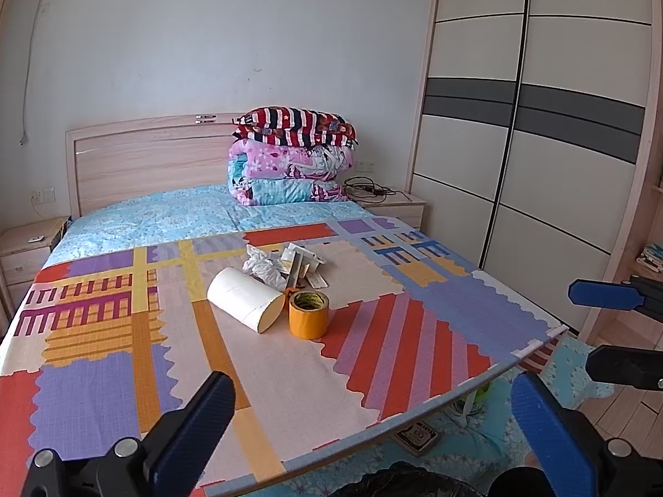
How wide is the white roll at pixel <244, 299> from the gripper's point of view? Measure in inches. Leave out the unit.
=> 2.2
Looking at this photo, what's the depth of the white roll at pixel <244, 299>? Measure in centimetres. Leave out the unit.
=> 39.1
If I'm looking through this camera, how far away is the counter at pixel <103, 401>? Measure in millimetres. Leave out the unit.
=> 243
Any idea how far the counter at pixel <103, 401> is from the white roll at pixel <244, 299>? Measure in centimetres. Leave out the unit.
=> 20.8
